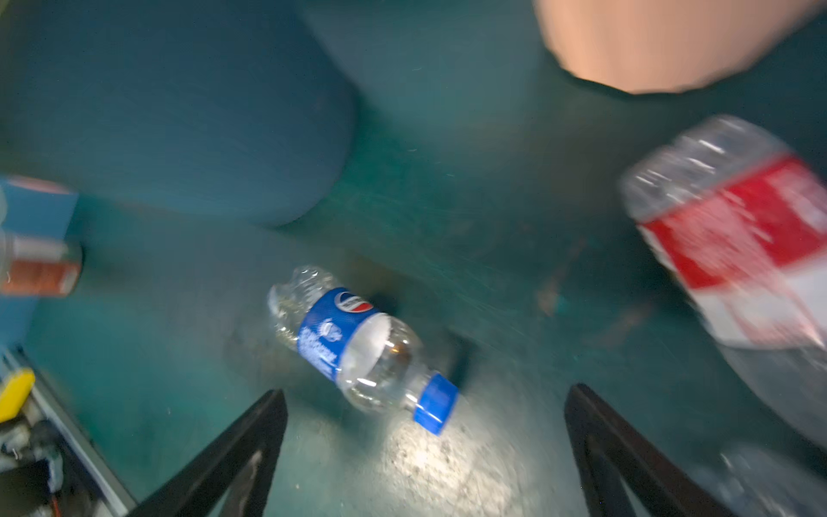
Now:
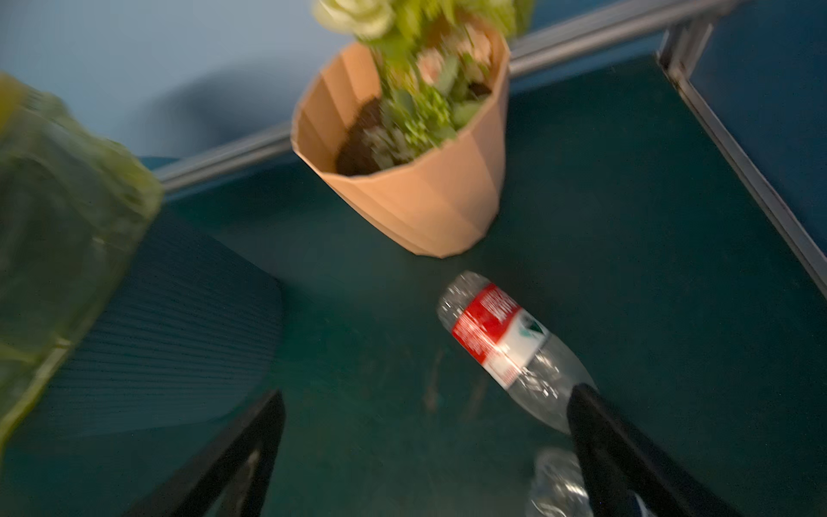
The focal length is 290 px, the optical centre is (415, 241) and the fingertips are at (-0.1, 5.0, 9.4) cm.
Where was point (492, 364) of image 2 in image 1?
[737, 301]
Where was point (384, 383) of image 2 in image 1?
[480, 256]
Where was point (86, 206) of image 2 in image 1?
out of view
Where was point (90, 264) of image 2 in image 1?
out of view
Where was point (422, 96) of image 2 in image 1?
out of view
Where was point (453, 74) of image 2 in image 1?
out of view
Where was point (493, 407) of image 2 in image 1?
[653, 346]
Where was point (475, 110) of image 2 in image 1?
out of view
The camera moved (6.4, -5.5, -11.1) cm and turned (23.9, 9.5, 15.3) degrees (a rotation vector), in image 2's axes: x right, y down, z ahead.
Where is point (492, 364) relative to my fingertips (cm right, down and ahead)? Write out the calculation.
In image 1: (737, 301)
Lens distortion: small
Corrected for the turn = (737, 301) rotated by (-23.9, -9.5, -15.3) degrees = (692, 339)
Parallax in x = 692 - 492 = 200 px
Pixels from centre = 692 - 415 = 277 px
Depth = (focal length · move right - pixels from centre · move ahead) / parallax = (290 · 6.4 - 277 · (-11.1)) / 200 = (1856 - (-3074.7)) / 200 = 4930.7 / 200 = 24.7 cm
Right of the camera ≈ 6.5 cm
Down from the camera ≈ 9.8 cm
From the fingertips = (right, down, depth) - fingertips = (6.5, 9.8, 24.7) - (-0.1, 5.0, 9.4) = (6.6, 4.8, 15.3) cm
Between the fingers? no
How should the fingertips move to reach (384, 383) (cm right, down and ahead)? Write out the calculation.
In image 1: (480, 256)
Lens distortion: small
Corrected for the turn = (480, 256) rotated by (-23.9, -9.5, -15.3) degrees = (454, 371)
Parallax in x = 454 - 384 = 70 px
Pixels from centre = 454 - 415 = 39 px
Depth = (focal length · move right - pixels from centre · move ahead) / parallax = (290 · 6.4 - 39 · (-11.1)) / 70 = (1856 - (-432.9)) / 70 = 2288.9 / 70 = 32.7 cm
Right of the camera ≈ -3.5 cm
Down from the camera ≈ 15.0 cm
From the fingertips = (right, down, depth) - fingertips = (-3.5, 15.0, 32.7) - (-0.1, 5.0, 9.4) = (-3.4, 10.0, 23.3) cm
Between the fingers? no
